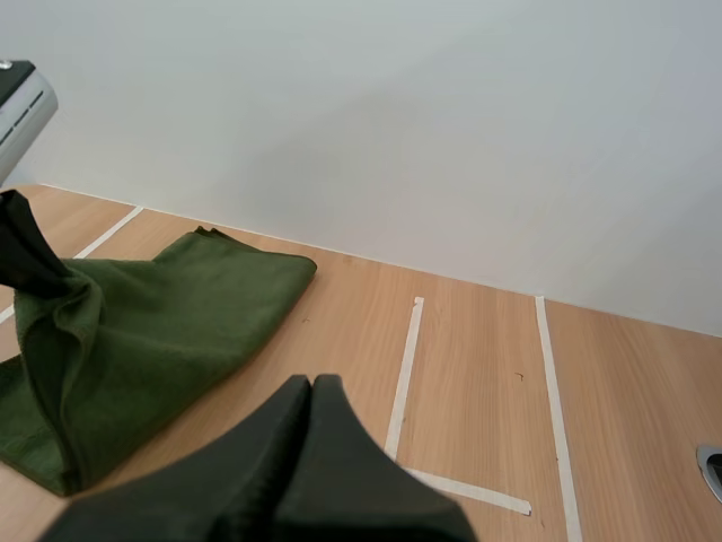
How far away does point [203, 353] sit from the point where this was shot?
Looks like 44.2 centimeters.
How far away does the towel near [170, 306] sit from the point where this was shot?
Looks like 50.9 centimeters.
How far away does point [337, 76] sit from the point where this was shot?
Looks like 48.8 centimeters.
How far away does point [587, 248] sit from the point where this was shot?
Looks like 55.2 centimeters.
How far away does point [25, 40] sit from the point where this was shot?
Looks like 54.2 centimeters.
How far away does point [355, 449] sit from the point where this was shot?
Looks like 7.4 centimeters.
